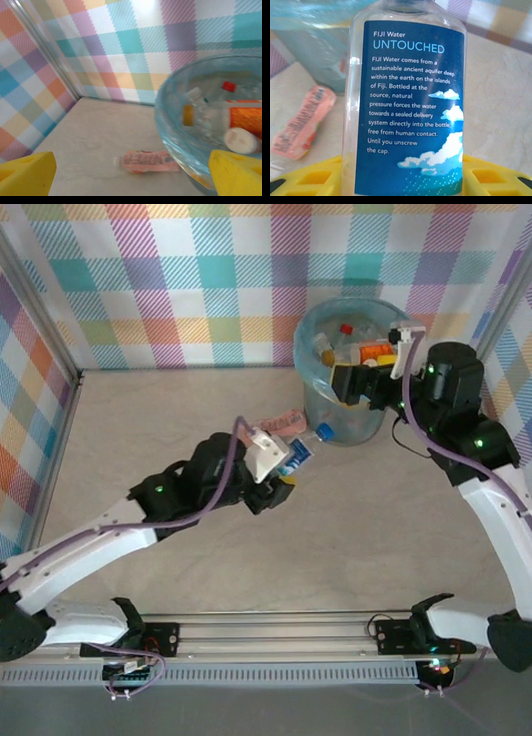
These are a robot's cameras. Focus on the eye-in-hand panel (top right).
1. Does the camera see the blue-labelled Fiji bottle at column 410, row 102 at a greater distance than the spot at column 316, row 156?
Nope.
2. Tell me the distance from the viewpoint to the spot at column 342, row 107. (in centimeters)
43.0
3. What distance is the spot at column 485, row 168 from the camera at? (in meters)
0.070
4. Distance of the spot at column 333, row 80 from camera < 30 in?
Yep.
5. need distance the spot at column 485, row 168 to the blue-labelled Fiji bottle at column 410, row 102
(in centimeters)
4.6
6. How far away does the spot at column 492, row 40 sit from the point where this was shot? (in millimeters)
624
